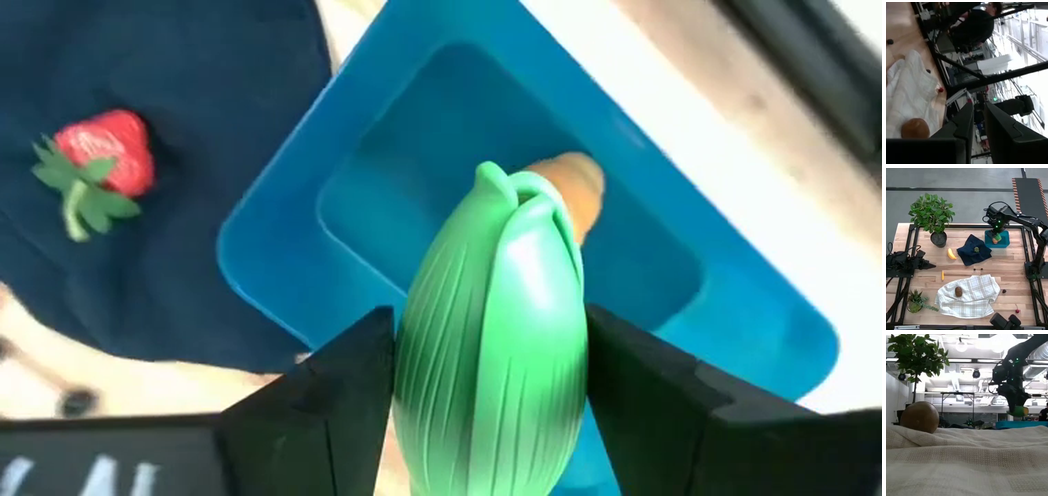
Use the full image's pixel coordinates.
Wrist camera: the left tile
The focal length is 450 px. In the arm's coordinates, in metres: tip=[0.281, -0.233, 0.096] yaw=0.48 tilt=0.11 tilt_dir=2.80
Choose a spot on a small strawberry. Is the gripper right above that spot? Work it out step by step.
Small strawberry: at (90, 157)
Spot straight below the gripper: (491, 325)
Offset right in the image ≈ -0.150 m
Offset up in the image ≈ 0.034 m
Image right, in the arm's axes = (cos(yaw), sin(yaw)) = (cos(0.48), sin(0.48)) = (0.887, 0.462)
Image up, in the arm's axes = (-sin(yaw), cos(yaw)) = (-0.462, 0.887)
Move = offset right * image right + offset up * image up = -0.150 * (0.887, 0.462) + 0.034 * (-0.462, 0.887) = (-0.149, -0.039) m
Goal = tip + move = (0.281, -0.233) + (-0.149, -0.039) = (0.132, -0.272) m
Length of the move = sqrt((-0.149)^2 + (-0.039)^2) = 0.154 m
Lined up (within 0.02 m)? 0.154 >= 0.02, so no
